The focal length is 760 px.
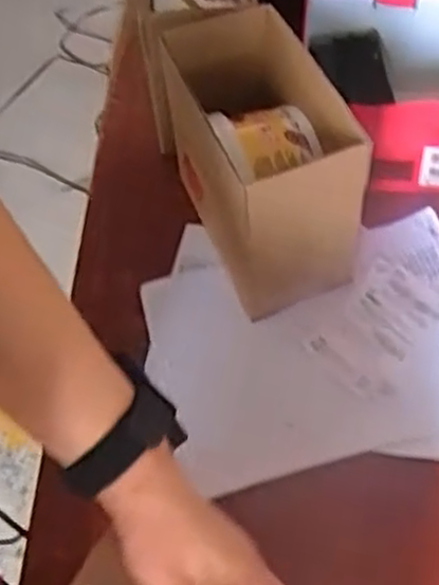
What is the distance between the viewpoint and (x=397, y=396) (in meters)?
0.639

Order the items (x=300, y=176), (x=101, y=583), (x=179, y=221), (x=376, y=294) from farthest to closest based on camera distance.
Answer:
(x=179, y=221) → (x=376, y=294) → (x=300, y=176) → (x=101, y=583)

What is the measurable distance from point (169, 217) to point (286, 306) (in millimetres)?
172

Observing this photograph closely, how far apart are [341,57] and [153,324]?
0.347 metres

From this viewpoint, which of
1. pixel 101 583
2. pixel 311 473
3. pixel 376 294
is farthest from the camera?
pixel 376 294

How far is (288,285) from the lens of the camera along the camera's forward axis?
2.165 feet

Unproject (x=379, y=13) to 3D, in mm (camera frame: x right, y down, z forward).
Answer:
(167, -293, 756)

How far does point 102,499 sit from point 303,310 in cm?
31.7

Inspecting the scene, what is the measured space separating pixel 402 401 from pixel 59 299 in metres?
0.337

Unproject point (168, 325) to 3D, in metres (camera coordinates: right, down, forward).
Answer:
(-0.044, 0.028, 0.692)

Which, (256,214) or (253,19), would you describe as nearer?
(256,214)

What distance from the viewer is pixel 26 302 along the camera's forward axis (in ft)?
1.309

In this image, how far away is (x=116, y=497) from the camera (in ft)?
1.372

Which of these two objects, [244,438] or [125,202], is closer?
[244,438]

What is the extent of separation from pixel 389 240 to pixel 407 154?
8.7cm

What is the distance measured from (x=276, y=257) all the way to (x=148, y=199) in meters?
0.219

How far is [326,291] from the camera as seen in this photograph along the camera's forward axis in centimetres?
69.0

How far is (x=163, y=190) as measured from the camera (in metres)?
0.790

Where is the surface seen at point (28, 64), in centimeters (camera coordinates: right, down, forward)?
(-49.0, -58.6, 193.4)

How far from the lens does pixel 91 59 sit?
177.8cm

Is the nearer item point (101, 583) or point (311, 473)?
point (101, 583)

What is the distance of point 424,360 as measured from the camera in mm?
651

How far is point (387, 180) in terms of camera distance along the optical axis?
741 mm
